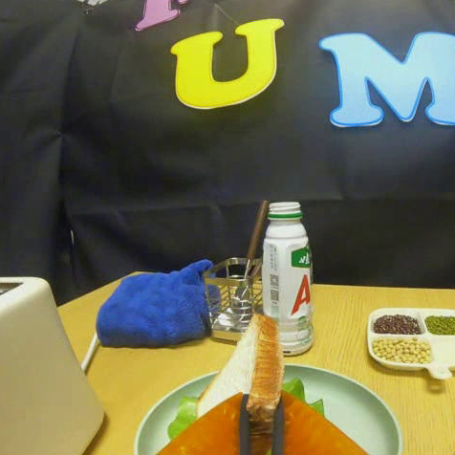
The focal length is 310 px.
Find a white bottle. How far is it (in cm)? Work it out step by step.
Location: (287, 275)
Edges: (261, 279), (311, 278)
Size in pixels = √((311 − 261)² + (279 − 278)²) = 50 px
True size ≈ 5.8 cm
Depth = focal length × true size ÷ size in pixels = 310 × 5.8 ÷ 50 = 36.0 cm
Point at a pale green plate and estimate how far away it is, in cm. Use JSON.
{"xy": [356, 404], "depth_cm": 24.8}
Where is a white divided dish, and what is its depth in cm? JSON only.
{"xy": [429, 339], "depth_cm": 35.5}
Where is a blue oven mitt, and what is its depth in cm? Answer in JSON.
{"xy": [155, 307], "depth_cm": 42.1}
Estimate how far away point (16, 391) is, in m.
0.138
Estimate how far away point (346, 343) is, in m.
0.403
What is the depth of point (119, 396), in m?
0.297
